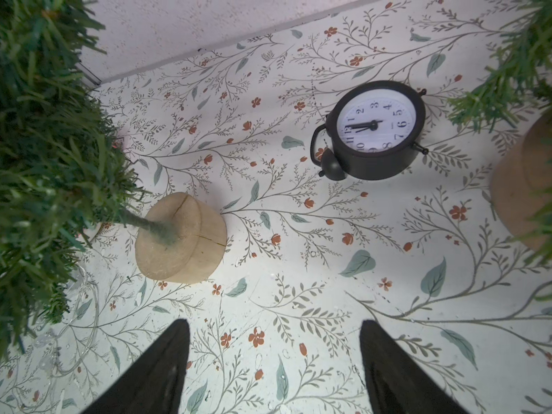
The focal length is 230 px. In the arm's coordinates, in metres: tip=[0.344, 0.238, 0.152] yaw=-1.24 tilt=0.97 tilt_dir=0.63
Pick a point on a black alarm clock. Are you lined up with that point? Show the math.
Black alarm clock: at (375, 121)
Where the gripper would land if lowered vertically: (336, 327)
Gap right in the image ≈ 0.063 m
Gap up in the image ≈ 0.170 m
Image right, in the arm's axes = (cos(yaw), sin(yaw)) = (cos(-1.24), sin(-1.24)) = (0.325, -0.946)
Image up, in the arm's axes = (-sin(yaw), cos(yaw)) = (0.946, 0.325)
Move = gap right * image right + gap up * image up = 0.063 * (0.325, -0.946) + 0.170 * (0.946, 0.325) = (0.181, -0.004) m
New position = tip + move = (0.344, 0.238) + (0.181, -0.004) = (0.525, 0.234) m
Distance to move = sqrt(0.181^2 + (-0.004)^2) = 0.181 m
Lined up (within 0.02 m)? 0.181 >= 0.02, so no
